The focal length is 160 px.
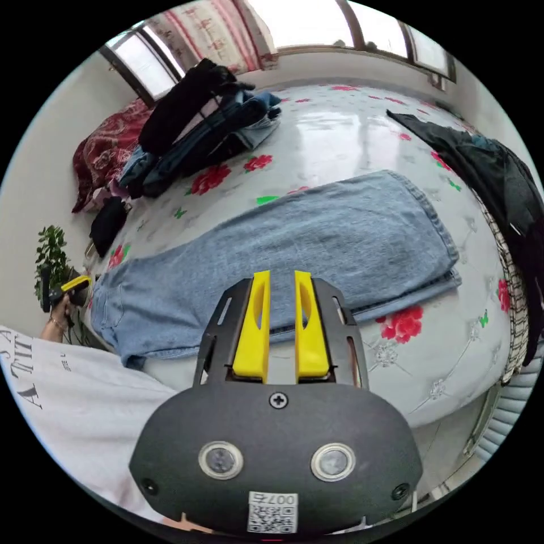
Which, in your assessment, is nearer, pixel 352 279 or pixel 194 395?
pixel 194 395

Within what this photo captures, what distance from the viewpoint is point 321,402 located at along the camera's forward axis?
42mm

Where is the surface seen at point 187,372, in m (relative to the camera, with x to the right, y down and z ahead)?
(-0.160, 0.175, 0.239)

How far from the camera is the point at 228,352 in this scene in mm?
65

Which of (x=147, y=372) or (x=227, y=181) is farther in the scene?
(x=227, y=181)

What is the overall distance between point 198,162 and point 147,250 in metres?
0.326

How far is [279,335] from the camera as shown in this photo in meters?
0.213

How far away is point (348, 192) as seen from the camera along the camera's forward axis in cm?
25.7

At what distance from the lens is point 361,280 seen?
205mm

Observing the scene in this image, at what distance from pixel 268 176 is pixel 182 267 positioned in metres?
0.284

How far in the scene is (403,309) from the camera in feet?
0.590

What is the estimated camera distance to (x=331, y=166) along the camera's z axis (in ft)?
0.962

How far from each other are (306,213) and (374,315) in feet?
0.645

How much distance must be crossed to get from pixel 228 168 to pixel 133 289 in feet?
1.442

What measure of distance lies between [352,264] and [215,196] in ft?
1.178

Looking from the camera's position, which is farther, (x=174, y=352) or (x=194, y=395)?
(x=174, y=352)

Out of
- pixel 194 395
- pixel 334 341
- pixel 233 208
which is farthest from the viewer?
pixel 233 208

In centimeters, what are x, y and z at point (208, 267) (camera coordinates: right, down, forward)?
(-12.5, -1.9, 29.0)

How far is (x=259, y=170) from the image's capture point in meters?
0.353

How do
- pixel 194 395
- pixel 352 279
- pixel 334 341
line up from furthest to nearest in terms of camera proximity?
pixel 352 279 > pixel 334 341 > pixel 194 395

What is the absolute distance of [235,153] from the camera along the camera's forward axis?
40.3 centimetres

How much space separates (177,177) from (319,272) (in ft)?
2.112

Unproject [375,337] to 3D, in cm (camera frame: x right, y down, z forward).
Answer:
(13.8, 8.1, 18.1)
